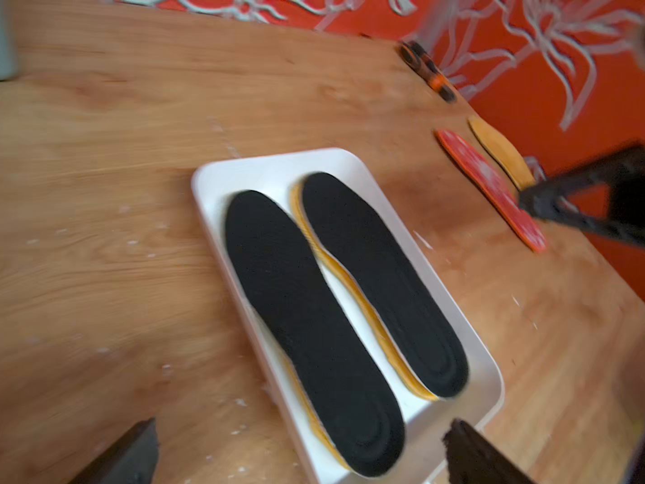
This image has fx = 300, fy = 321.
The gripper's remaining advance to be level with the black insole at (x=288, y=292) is 5.9 in.
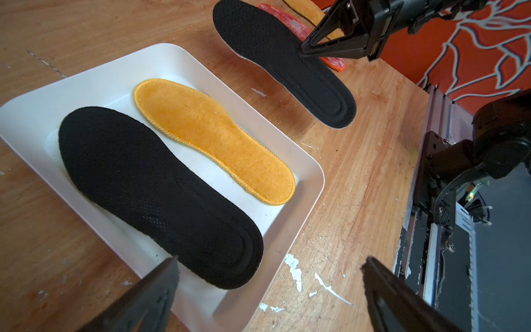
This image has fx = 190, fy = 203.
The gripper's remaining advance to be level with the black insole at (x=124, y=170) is 3.7 in.
